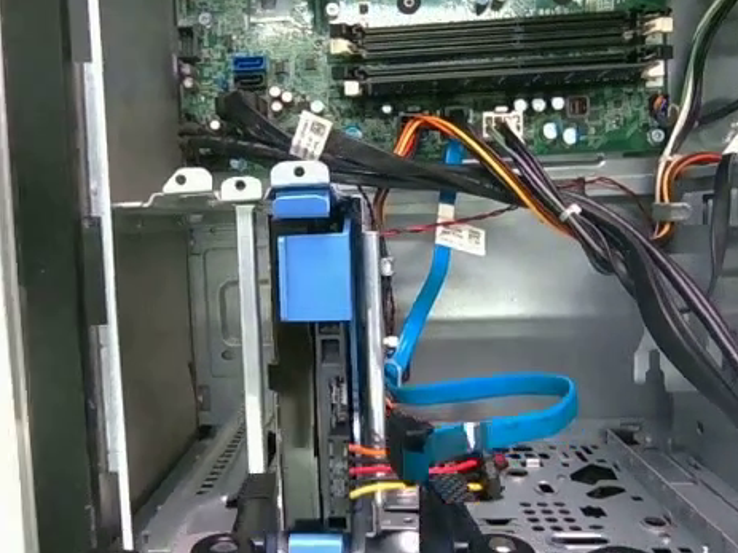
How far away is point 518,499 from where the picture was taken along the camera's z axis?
282 millimetres

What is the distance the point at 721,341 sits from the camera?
23.6 centimetres

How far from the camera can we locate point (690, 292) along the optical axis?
0.815 feet

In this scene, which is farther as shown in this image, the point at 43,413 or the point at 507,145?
the point at 507,145

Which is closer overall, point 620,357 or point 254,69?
point 254,69

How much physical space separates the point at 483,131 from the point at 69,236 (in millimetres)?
199

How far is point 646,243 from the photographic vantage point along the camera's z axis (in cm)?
26.4

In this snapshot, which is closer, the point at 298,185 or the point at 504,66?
the point at 298,185

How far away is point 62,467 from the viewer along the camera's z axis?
178 mm

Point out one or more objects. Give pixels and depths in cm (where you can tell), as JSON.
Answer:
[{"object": "disk", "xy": [317, 396], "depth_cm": 20.1}, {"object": "drive cage", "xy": [222, 348], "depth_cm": 34.7}, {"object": "blue data cable", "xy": [482, 388]}]

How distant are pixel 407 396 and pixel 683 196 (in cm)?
16.9

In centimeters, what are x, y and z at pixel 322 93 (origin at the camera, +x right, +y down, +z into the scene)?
(-2.4, -9.4, 32.2)

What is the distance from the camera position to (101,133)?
0.575 feet

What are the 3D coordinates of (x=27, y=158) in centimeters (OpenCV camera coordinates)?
(-9.7, -3.3, 17.0)

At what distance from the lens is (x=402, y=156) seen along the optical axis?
26.3 cm

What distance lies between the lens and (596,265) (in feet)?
0.913

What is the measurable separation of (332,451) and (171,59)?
21.5cm

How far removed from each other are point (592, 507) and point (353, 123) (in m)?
0.208
